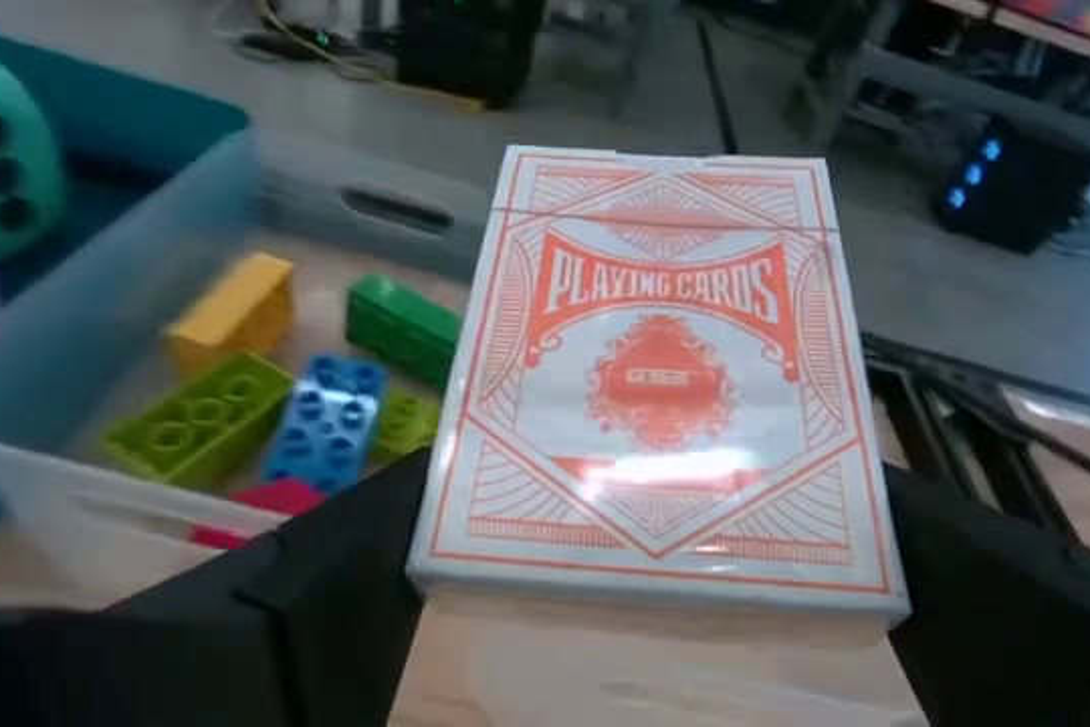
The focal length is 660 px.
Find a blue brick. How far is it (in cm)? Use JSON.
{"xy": [321, 443], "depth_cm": 24.9}
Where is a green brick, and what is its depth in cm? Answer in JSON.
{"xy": [182, 445], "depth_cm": 23.6}
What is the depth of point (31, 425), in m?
0.221
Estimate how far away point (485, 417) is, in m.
0.103
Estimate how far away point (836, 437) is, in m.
0.100
